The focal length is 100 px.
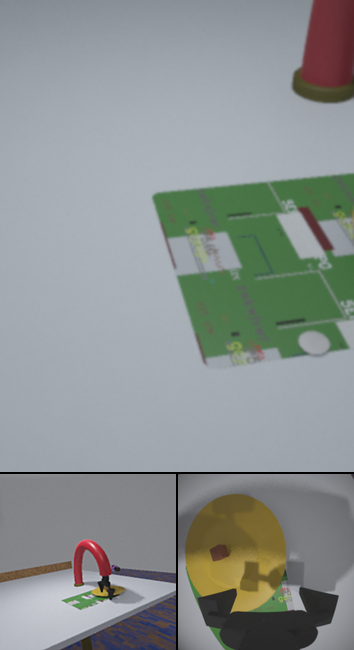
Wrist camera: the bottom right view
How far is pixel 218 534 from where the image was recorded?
0.587 ft

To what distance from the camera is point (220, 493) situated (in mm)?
173

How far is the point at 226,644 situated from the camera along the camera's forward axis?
0.06 m

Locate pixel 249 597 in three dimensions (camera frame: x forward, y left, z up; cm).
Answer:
(17.2, 2.9, -6.3)

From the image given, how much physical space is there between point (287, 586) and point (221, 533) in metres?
0.16

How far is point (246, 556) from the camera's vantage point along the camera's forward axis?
17.2 cm

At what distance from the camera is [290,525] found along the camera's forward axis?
6.12 inches

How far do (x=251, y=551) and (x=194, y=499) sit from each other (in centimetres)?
23.0

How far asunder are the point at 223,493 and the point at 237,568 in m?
0.16

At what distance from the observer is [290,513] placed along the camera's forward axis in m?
0.15

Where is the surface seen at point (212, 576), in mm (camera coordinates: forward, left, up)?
(193, 113, -30)

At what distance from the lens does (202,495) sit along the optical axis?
183 mm

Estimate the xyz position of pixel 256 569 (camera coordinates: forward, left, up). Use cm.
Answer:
(16.9, 1.5, -1.3)

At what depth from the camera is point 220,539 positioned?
179mm

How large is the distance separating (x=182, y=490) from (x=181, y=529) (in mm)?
155

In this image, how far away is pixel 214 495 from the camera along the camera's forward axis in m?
0.18

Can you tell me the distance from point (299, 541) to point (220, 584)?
6.74 inches

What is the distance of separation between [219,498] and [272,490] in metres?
0.10
